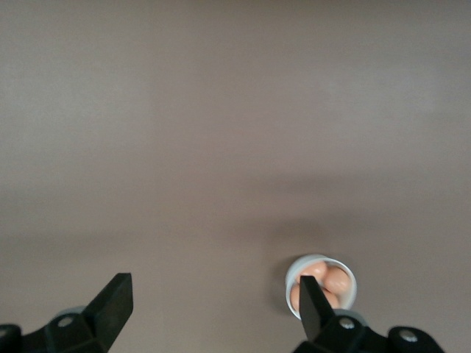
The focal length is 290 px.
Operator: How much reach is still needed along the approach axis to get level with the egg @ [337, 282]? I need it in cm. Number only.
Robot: 29.3
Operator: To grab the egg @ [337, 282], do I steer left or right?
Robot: right
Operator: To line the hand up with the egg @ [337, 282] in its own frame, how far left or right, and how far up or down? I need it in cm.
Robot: right: 18.1 / down: 15.2
